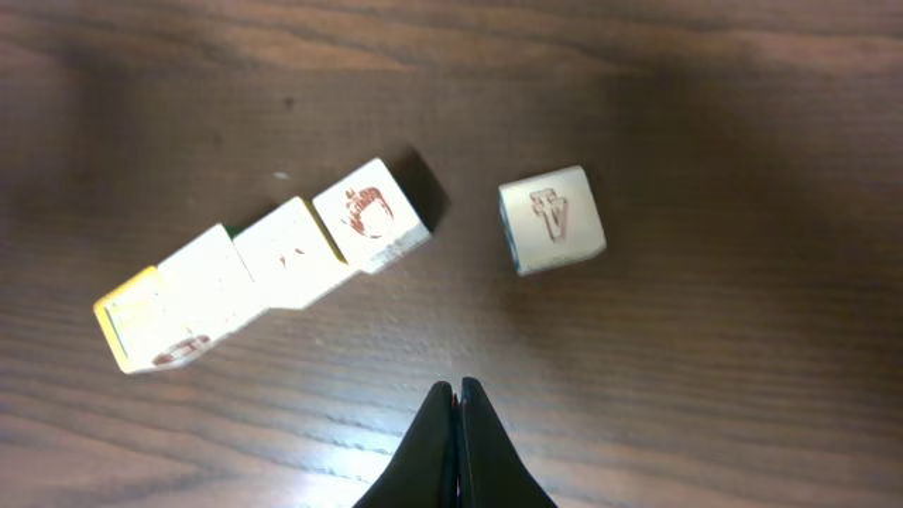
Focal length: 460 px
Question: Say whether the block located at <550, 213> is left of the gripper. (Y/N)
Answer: N

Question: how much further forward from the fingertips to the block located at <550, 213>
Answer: 77 mm

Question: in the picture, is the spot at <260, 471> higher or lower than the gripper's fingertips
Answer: lower

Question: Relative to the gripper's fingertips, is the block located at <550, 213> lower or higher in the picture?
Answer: higher

